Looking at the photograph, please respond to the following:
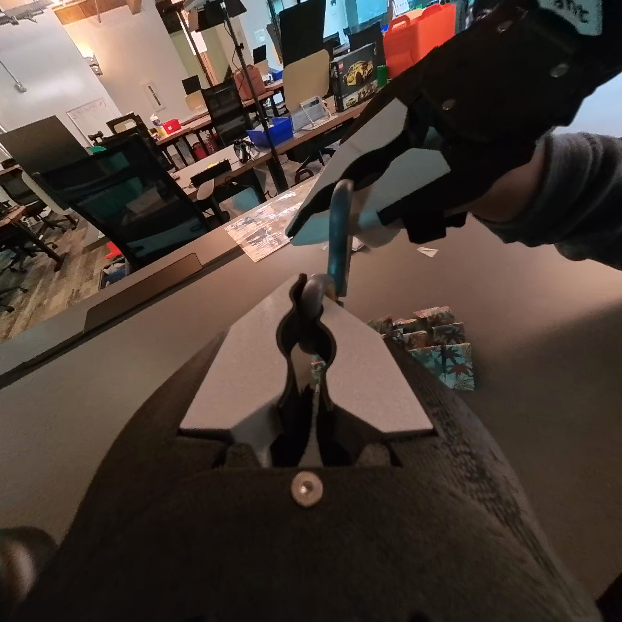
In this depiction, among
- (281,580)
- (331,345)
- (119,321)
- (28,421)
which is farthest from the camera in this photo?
(119,321)

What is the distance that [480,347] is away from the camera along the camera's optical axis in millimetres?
265

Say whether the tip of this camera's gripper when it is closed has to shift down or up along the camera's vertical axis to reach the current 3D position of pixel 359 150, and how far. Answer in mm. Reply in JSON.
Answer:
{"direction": "up", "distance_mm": 82}

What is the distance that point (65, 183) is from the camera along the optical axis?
3.288ft

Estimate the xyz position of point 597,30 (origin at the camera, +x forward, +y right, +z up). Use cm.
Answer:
(10.4, 11.4, 11.2)

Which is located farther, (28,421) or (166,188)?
(166,188)

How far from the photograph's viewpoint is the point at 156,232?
1.288 metres

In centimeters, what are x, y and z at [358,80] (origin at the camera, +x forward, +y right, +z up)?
(177.6, 32.3, 156.6)

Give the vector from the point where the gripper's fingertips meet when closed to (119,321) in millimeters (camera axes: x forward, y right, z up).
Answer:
(346, -367, -36)

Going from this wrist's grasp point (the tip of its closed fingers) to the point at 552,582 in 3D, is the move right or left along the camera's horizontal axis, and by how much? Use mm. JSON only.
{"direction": "right", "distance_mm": 39}

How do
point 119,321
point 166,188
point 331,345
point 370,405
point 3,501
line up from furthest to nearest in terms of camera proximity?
point 166,188 → point 119,321 → point 3,501 → point 331,345 → point 370,405

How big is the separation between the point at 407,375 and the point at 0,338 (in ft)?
12.867

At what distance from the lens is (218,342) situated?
0.092m

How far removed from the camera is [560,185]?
0.155m

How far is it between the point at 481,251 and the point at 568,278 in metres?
0.095

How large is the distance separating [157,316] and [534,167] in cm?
52.9

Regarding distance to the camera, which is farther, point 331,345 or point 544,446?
point 544,446

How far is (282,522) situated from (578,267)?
403mm

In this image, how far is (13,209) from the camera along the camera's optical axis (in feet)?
10.910

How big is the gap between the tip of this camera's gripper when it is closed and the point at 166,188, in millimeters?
1247

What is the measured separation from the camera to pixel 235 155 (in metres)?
1.839

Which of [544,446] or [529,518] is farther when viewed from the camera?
[544,446]

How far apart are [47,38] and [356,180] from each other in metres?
7.990

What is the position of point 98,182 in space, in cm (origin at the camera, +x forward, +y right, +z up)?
(102.7, -83.5, 50.7)

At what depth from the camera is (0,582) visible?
0.715 feet

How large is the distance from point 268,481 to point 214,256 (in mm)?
579

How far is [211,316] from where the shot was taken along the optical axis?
0.426 meters
